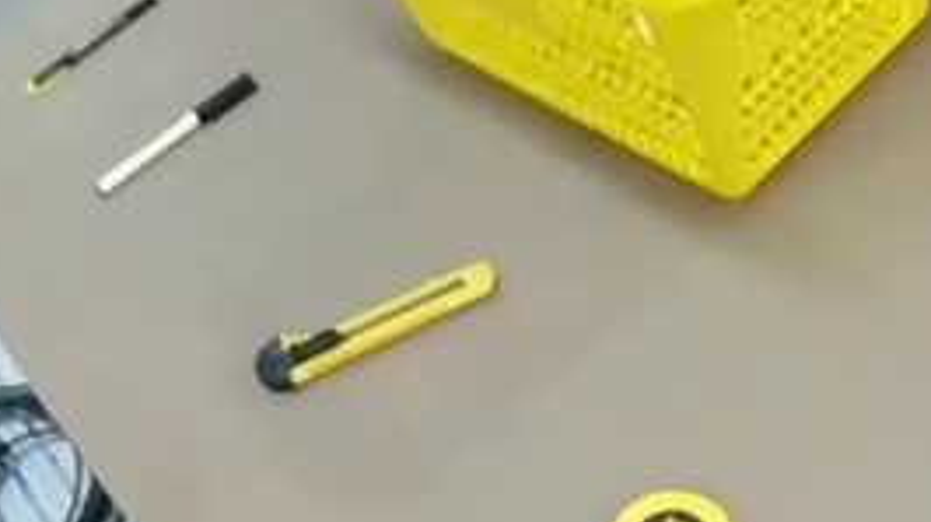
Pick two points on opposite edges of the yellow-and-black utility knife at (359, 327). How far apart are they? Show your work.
Physical size ≈ 14.3 cm
Edges: (259, 377), (488, 265)
Size in the image = √((488 - 259)² + (377 - 265)²) = 255 px
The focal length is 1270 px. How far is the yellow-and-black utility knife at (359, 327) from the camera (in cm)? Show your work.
Depth = focal length × physical size / size in the image = 1270 × 14.3 / 255 = 71.2 cm
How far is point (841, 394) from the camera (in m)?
0.60
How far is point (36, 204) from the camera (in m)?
0.88
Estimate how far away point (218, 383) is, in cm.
72.2
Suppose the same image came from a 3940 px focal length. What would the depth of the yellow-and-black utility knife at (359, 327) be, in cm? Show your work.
Depth = focal length × physical size / size in the image = 3940 × 14.3 / 255 = 220.9 cm
